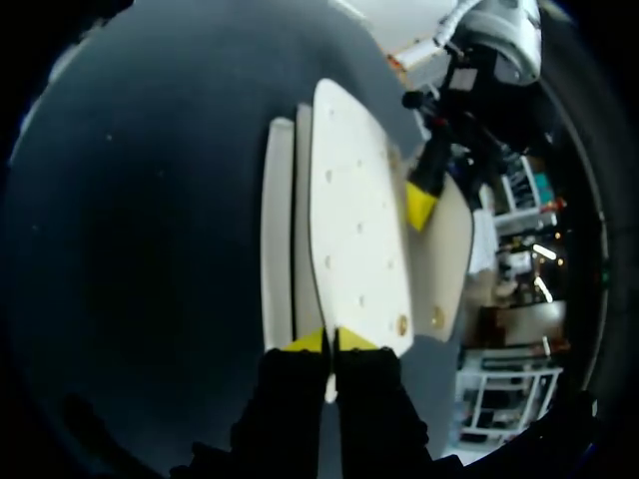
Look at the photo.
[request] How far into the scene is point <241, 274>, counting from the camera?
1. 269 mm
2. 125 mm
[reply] 2. 125 mm
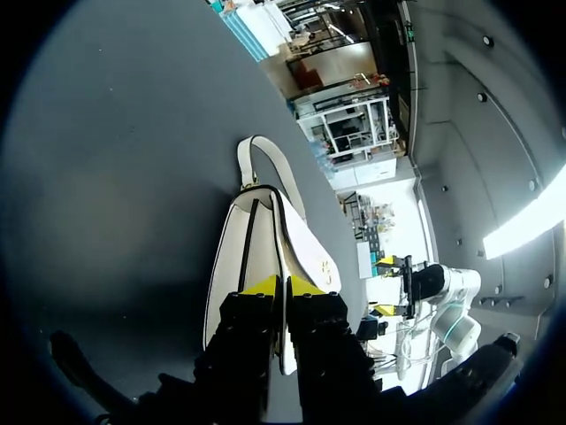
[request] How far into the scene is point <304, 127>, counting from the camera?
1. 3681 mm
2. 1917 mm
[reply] 1. 3681 mm
